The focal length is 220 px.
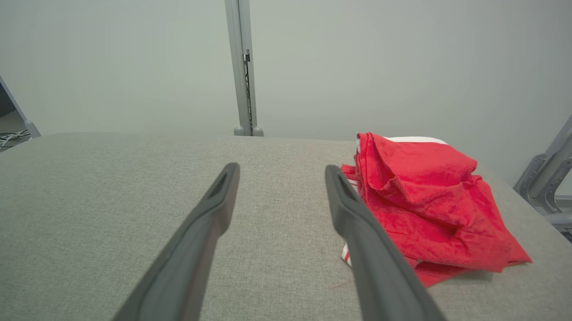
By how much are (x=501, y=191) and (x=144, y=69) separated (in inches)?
38.22

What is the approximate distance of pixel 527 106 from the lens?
629 mm

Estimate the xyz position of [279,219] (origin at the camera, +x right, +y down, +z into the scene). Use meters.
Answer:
(-0.006, 0.077, 0.275)

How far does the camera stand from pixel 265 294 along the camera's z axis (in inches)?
8.07

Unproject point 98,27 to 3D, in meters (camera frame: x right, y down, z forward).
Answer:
(-0.588, -0.411, 0.661)

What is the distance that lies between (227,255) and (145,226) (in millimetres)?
117

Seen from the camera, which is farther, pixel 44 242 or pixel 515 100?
pixel 515 100

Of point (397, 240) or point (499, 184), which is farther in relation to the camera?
point (499, 184)

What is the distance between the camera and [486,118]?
66.7 cm

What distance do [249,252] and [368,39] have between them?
620 mm

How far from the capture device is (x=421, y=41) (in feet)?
1.907

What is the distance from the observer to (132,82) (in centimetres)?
75.5

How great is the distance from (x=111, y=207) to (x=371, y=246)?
346mm

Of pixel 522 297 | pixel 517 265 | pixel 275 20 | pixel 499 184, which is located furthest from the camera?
pixel 275 20

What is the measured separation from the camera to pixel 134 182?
0.334 metres

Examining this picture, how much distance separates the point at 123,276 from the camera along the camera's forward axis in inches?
8.54

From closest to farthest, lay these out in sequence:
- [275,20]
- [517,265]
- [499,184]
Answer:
[517,265] < [499,184] < [275,20]

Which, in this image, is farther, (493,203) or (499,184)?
(499,184)

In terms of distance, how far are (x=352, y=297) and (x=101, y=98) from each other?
1027 millimetres

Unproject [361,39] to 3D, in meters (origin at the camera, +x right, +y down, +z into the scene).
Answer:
(0.210, -0.327, 0.599)

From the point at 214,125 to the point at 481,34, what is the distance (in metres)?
0.845

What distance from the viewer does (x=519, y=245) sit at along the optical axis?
9.08 inches

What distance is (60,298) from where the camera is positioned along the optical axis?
20.0 cm
